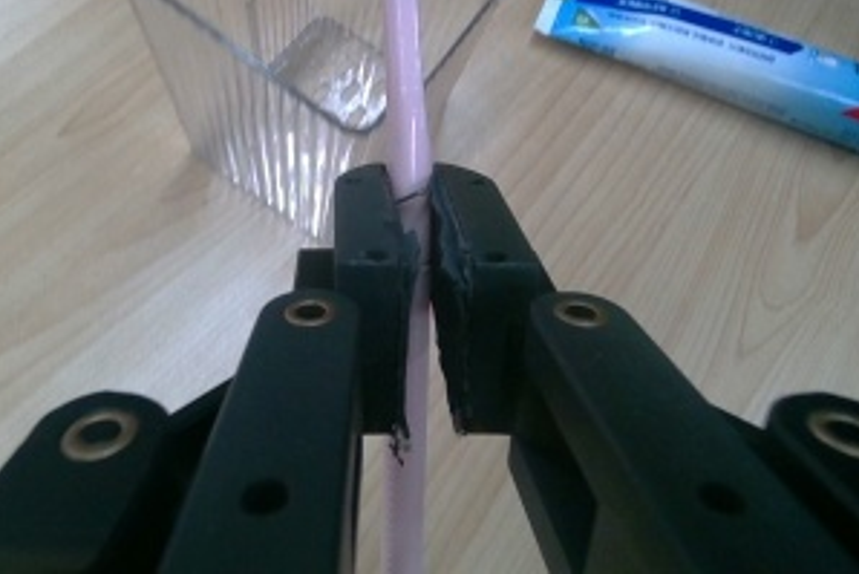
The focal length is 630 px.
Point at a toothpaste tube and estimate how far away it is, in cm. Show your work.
Location: (811, 90)
Edge pixels: (745, 108), (773, 32)
Apparent span = √((773 - 745)² + (108 - 32)²) = 81 px
Real span ≈ 3.7 cm
Depth = focal length × real span / apparent span = 630 × 3.7 / 81 = 28.8 cm
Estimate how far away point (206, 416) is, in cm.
7.1
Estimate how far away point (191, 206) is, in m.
0.267
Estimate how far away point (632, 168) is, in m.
0.301
